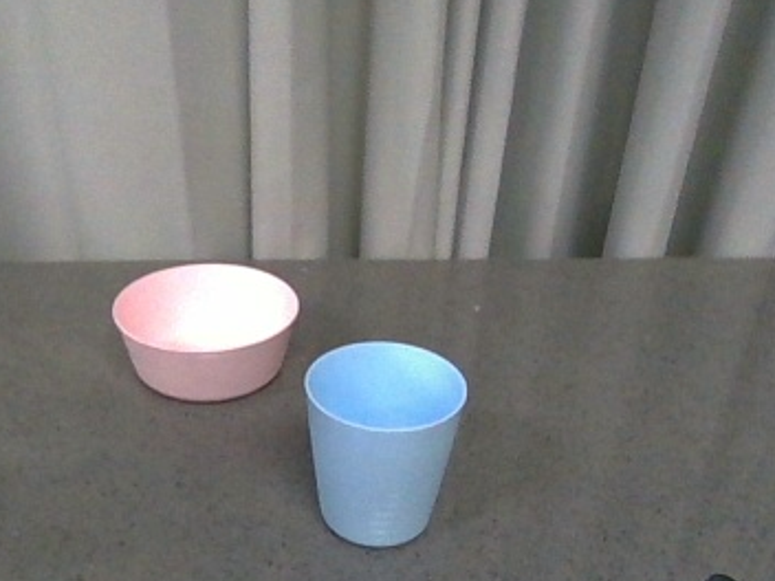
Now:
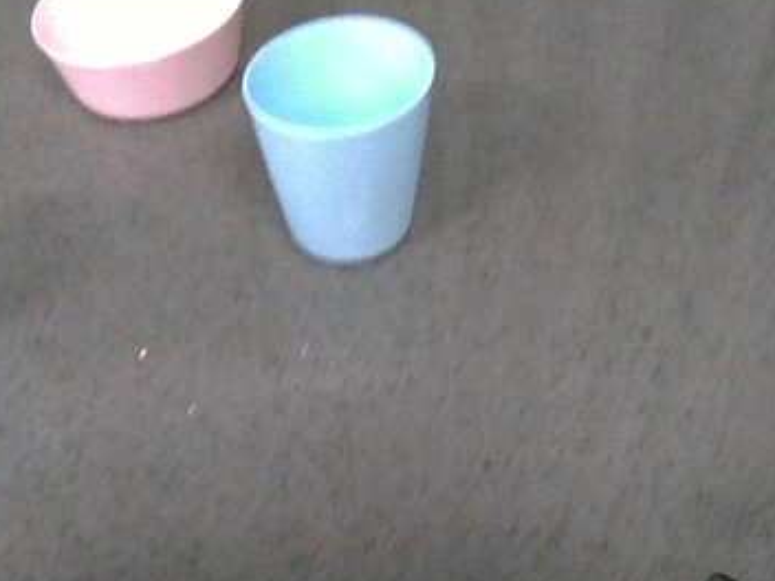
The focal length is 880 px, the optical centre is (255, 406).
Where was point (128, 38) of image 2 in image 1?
[186, 334]
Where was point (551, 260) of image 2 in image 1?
[553, 569]
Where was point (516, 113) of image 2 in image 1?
[520, 442]
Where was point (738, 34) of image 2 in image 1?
[704, 405]
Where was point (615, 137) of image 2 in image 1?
[605, 473]
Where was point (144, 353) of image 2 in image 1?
out of view
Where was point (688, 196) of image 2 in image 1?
[670, 530]
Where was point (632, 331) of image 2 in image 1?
out of view
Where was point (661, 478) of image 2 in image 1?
out of view
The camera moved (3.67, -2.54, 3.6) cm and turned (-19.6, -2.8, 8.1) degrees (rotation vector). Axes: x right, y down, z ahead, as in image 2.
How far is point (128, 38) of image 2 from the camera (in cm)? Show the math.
In image 1: (186, 334)
Lens distortion: small
Corrected for the turn = (186, 334) rotated by (19.6, 2.8, -8.1) degrees = (192, 20)
Shift in x = 192 - 128 = 64 px
Pixels from centre = 192 - 255 = -63 px
Depth = (focal length × move right - pixels from centre × move ahead) / shift = (880 × 3.67 - (-63) × 3.6) / 64 = (3229.6 - (-226.8)) / 64 = 3456.4 / 64 = 54.0 cm
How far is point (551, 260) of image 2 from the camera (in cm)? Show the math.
In image 1: (553, 569)
Lens distortion: small
Corrected for the turn = (553, 569) rotated by (19.6, 2.8, -8.1) degrees = (602, 218)
Shift in x = 602 - 551 = 51 px
Pixels from centre = 602 - 255 = 347 px
Depth = (focal length × move right - pixels from centre × move ahead) / shift = (880 × 3.67 - 347 × 3.6) / 51 = (3229.6 - 1249.2) / 51 = 1980.4 / 51 = 38.8 cm
